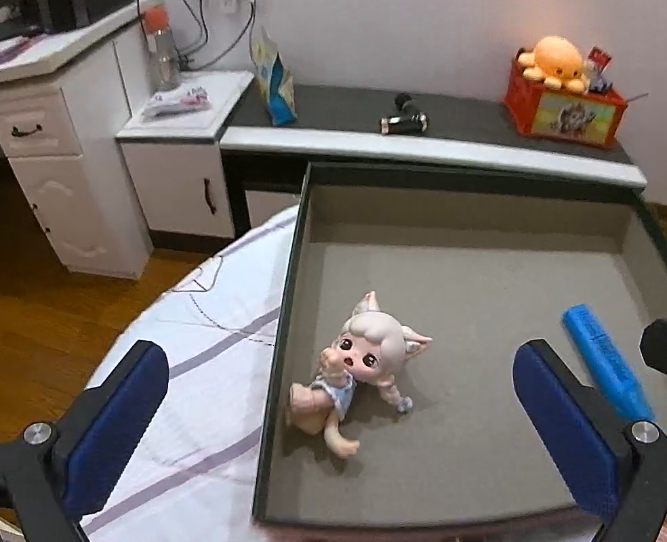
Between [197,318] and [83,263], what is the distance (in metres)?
1.125

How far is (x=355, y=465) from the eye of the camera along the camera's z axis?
206 mm

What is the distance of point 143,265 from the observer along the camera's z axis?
4.011 ft

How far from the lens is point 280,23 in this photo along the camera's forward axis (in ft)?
3.478

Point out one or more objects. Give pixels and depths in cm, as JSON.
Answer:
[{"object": "grey felt floor", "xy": [472, 342], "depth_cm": 25.6}, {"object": "low dark-topped worktop", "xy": [456, 120], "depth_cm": 105.9}, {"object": "light blue outfit", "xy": [339, 395], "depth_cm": 20.2}, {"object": "orange plush octopus", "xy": [554, 59], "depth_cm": 86.7}]

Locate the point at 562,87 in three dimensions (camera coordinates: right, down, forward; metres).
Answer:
(0.607, -0.465, 0.900)

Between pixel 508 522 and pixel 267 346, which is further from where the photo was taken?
pixel 267 346

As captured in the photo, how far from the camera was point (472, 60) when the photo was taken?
1.085 metres

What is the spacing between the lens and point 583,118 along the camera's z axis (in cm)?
95.7

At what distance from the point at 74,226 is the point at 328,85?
879 mm

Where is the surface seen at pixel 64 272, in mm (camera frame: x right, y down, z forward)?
(-907, 30, 1203)

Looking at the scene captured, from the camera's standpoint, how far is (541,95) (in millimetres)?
930

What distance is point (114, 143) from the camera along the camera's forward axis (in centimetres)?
96.7

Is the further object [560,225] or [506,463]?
[560,225]

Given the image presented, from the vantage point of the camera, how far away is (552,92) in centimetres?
91.6

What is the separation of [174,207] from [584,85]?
1222 mm

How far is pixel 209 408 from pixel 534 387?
0.186 metres

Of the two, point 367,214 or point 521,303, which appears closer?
point 521,303
